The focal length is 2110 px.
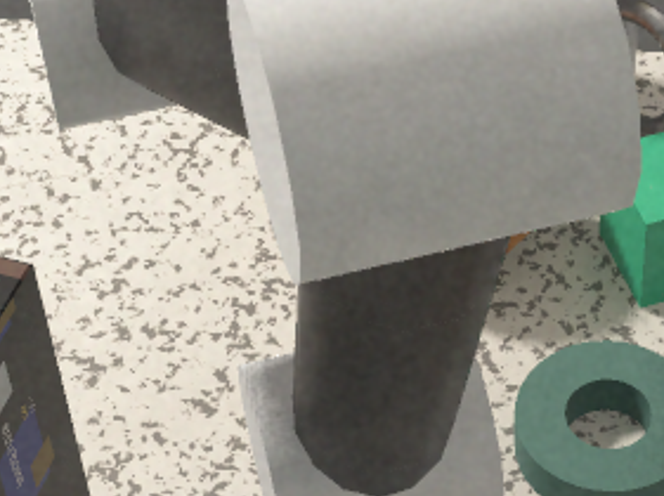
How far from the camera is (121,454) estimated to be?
0.803 m

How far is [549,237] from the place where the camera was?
0.862m

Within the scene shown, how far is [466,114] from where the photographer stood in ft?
1.207

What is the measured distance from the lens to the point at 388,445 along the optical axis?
537 millimetres

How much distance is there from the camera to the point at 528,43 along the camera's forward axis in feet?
1.209

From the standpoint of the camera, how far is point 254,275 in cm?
85.9

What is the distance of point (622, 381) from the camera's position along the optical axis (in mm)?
787

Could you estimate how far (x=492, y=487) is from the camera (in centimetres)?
59.6
